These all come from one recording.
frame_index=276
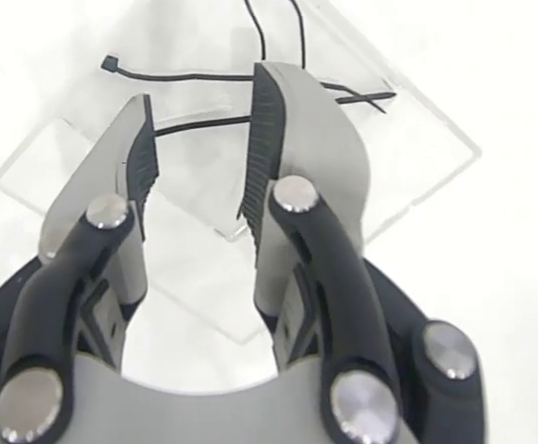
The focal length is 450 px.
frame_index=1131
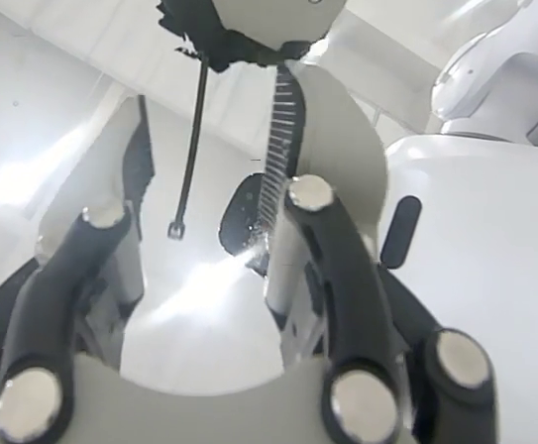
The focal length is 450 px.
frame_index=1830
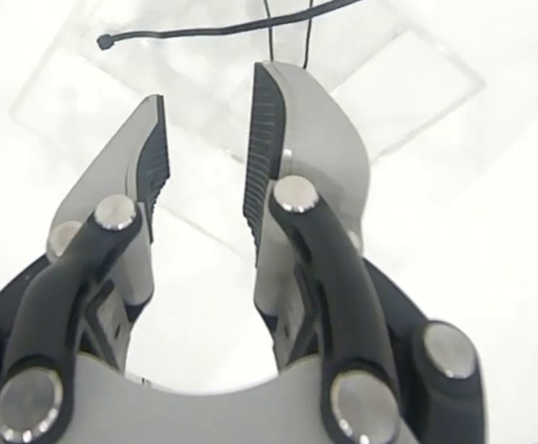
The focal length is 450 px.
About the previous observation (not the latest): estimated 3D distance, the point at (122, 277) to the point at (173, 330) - 5441 mm
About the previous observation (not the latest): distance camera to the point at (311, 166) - 99 mm
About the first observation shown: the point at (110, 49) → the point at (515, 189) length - 159 mm
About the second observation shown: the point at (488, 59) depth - 482 mm
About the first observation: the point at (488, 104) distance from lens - 161 mm
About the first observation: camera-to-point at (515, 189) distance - 186 mm
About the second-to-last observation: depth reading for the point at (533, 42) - 447 mm
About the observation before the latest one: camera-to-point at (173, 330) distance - 5309 mm
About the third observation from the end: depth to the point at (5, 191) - 156 mm
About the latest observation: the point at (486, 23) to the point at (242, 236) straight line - 134 mm
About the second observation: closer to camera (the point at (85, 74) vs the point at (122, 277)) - the point at (122, 277)
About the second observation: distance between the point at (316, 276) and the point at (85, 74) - 5616 mm
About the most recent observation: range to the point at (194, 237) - 222 mm
